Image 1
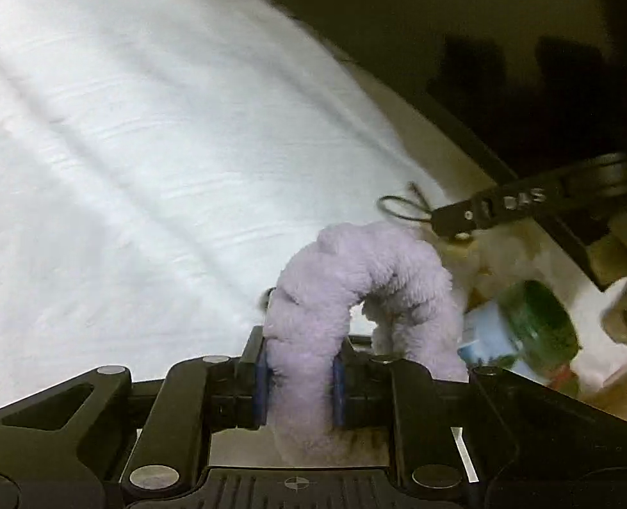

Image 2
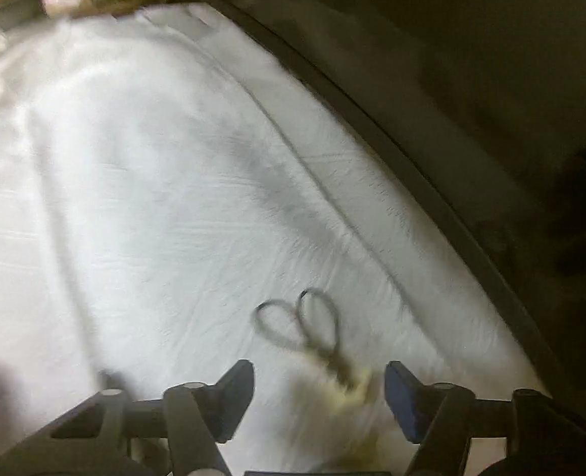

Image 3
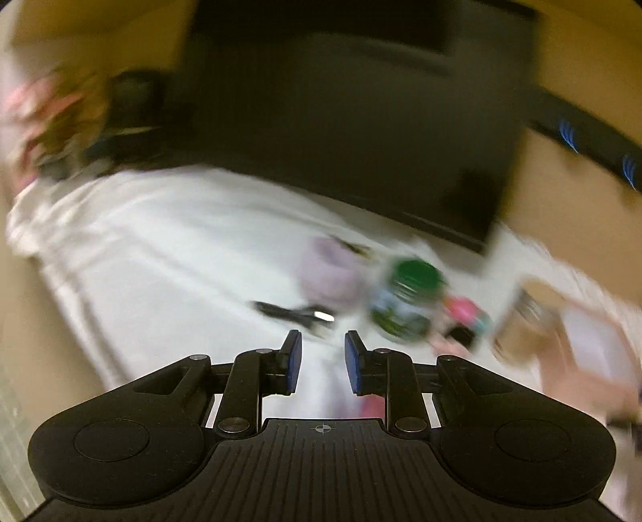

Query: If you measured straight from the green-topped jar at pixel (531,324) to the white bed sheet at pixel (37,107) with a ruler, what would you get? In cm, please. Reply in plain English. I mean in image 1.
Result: 34.3 centimetres
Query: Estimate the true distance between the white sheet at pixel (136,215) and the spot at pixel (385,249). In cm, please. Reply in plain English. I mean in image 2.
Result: approx 18.8 centimetres
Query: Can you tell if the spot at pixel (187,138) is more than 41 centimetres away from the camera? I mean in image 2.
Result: No.
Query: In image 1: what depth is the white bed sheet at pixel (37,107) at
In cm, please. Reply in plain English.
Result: It's about 25.3 centimetres away.
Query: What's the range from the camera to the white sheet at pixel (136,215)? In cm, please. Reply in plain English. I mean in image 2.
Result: 27.3 centimetres, roughly.
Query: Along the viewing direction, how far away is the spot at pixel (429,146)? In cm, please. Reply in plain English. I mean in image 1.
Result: Depth: 44.4 centimetres.
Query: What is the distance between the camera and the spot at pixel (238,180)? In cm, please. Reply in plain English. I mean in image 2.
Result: 27.8 centimetres from the camera.
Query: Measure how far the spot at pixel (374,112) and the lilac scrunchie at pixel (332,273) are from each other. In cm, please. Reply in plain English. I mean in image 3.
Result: That's roughly 26.7 centimetres.
